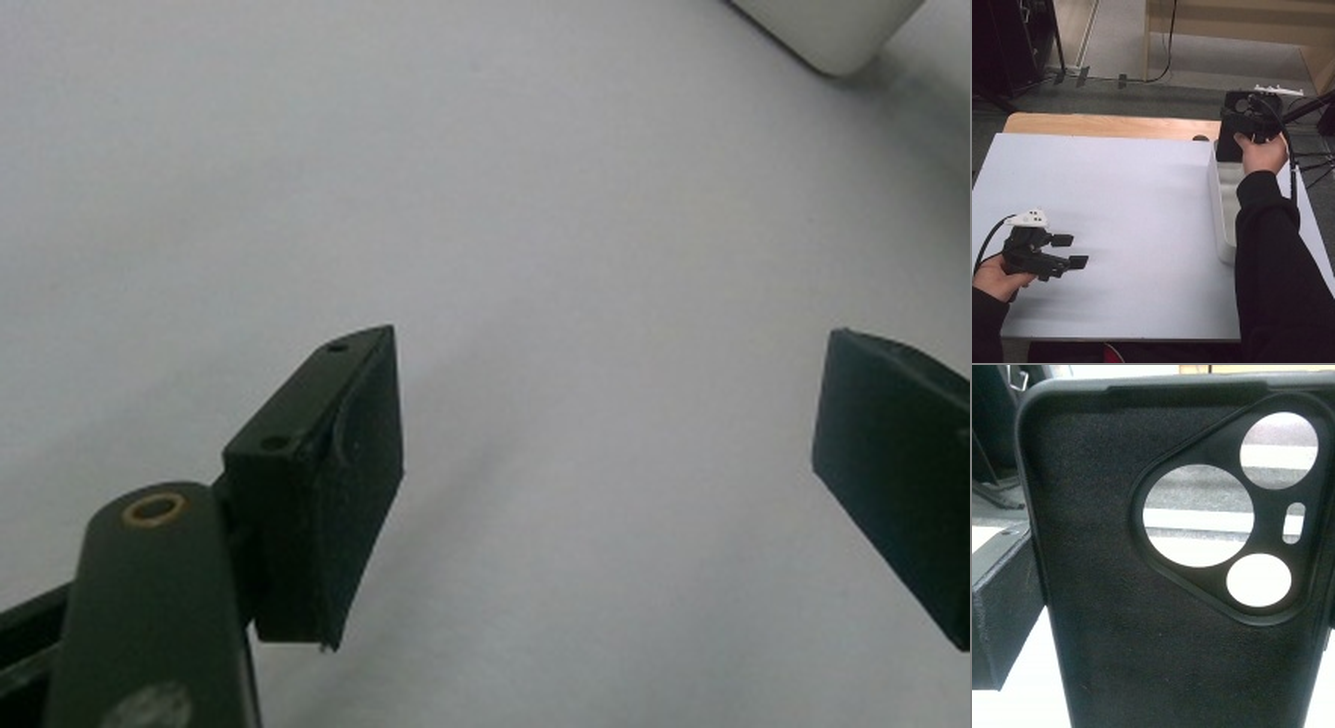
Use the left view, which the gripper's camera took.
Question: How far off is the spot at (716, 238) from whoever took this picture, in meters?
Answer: 0.231 m

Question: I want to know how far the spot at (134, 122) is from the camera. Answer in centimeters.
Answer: 18.6 cm

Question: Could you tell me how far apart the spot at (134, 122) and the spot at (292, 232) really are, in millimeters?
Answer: 52 mm

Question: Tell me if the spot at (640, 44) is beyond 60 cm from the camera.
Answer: no

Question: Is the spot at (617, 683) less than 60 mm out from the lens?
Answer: no

